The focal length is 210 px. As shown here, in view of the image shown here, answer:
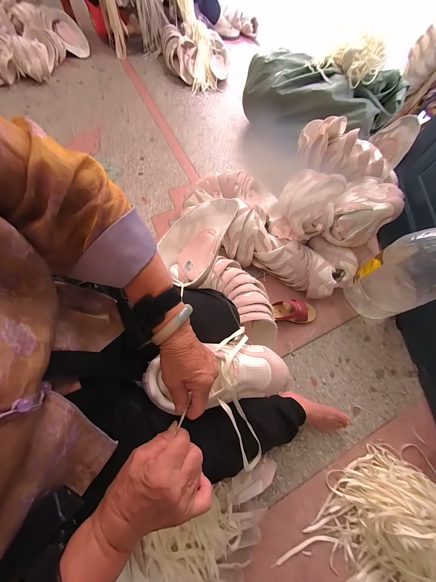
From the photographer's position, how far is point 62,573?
17.4 centimetres

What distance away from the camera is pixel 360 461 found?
2.057 feet

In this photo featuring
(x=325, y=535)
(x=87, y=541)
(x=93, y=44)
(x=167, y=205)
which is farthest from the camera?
(x=93, y=44)

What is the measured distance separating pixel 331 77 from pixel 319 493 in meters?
1.563

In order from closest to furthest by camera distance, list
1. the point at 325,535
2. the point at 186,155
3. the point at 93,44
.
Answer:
1. the point at 325,535
2. the point at 186,155
3. the point at 93,44

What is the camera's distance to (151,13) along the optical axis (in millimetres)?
1238

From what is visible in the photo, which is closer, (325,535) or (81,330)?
(81,330)

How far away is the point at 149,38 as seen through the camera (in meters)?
1.383

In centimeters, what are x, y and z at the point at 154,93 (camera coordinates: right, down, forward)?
(-38.3, -120.0, 126.9)

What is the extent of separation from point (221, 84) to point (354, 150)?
1.104 m

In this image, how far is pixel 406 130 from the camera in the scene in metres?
0.825

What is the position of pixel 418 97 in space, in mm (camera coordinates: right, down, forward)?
(1052, -1016, 1099)

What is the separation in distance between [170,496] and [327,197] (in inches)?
32.28

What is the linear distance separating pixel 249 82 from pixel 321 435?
5.115ft

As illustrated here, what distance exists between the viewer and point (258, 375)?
358 millimetres

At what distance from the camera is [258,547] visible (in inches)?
22.04

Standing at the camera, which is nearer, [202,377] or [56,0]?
[202,377]

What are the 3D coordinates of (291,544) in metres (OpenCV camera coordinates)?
(0.194, 0.671, 0.553)

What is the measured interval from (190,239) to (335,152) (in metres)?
0.738

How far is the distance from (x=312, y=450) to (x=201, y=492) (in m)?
0.572

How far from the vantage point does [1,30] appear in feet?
3.701

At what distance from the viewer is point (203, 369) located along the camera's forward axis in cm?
25.6

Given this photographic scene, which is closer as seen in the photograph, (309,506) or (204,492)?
(204,492)
